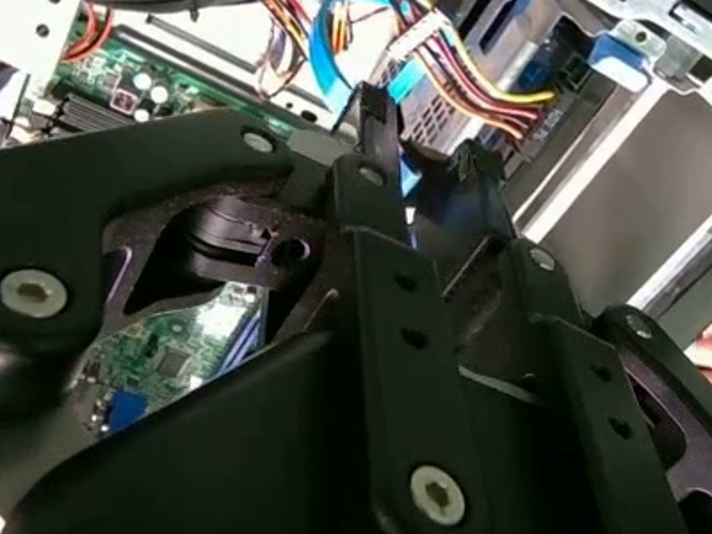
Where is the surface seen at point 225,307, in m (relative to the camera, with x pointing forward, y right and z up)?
(0.430, -0.078, -0.023)

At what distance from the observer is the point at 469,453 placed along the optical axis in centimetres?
7.2

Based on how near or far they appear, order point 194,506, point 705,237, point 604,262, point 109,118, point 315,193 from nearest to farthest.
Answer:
point 194,506 → point 315,193 → point 705,237 → point 604,262 → point 109,118

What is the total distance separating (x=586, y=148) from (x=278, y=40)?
16.4 centimetres

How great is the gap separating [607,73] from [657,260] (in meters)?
0.08

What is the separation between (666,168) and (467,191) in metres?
0.17

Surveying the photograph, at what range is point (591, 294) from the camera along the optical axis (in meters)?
0.28

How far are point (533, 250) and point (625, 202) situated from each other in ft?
0.61

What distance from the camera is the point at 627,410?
90 mm

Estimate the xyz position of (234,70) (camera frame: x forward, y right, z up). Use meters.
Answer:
(0.344, -0.060, 0.098)

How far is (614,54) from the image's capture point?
189 mm

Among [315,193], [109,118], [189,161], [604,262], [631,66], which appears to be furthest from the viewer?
[109,118]

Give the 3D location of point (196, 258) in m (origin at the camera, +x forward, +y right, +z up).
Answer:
(0.106, -0.024, 0.001)

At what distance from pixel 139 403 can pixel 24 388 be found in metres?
0.43

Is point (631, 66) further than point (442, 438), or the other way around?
point (631, 66)

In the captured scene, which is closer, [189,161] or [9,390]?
[9,390]

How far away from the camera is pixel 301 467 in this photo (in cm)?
7.1

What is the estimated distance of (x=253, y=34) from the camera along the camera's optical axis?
334 mm

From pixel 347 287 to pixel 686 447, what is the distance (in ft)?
0.18

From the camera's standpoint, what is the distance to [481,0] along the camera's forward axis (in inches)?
10.00

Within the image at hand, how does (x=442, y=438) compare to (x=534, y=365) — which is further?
(x=534, y=365)

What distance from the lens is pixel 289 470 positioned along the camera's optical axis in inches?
2.78

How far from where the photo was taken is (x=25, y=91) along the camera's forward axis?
339 mm
